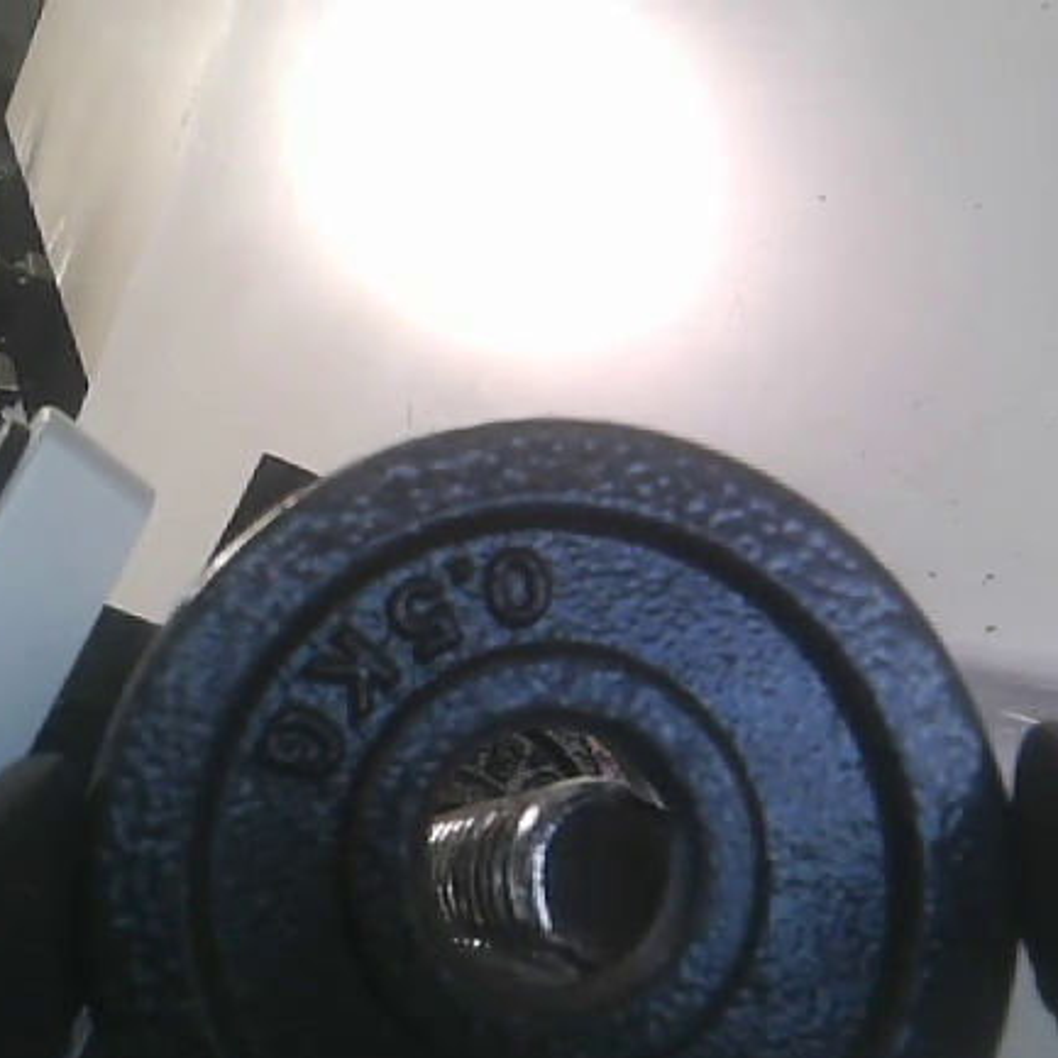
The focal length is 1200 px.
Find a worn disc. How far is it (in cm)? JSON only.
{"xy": [614, 585], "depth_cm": 10.2}
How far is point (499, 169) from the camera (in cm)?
47.7
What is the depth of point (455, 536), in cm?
10.1
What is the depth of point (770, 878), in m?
0.102
